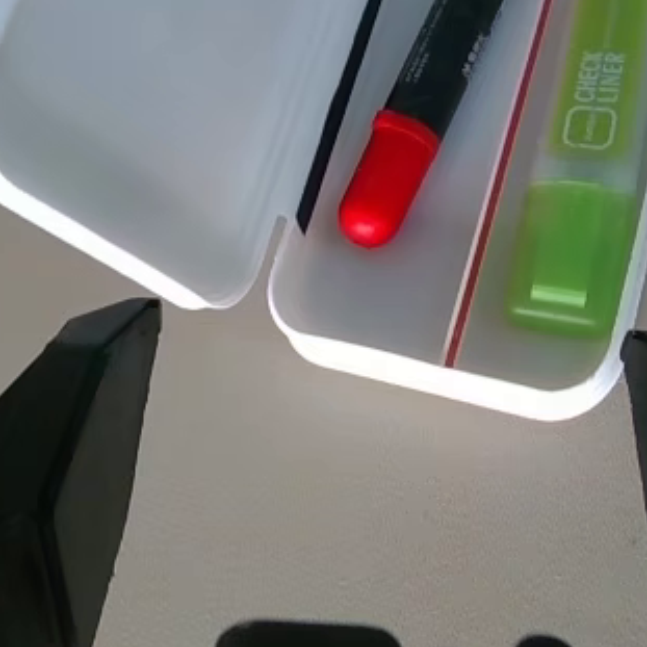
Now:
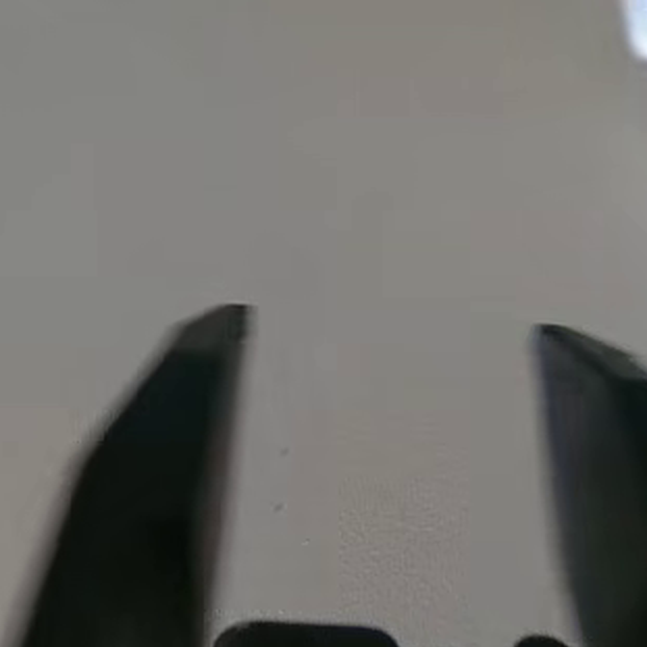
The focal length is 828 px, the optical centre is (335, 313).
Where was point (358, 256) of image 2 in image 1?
hidden
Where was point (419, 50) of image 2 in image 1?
hidden
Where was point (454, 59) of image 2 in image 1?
hidden
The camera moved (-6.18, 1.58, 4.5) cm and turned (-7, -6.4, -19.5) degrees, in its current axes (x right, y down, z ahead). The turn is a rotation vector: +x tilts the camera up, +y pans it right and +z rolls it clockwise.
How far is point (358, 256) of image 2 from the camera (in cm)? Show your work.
In image 1: hidden, so can't triangulate
Depth ≈ 18.0 cm
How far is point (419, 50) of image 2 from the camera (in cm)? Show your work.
In image 1: hidden, so can't triangulate
Depth ≈ 19.2 cm
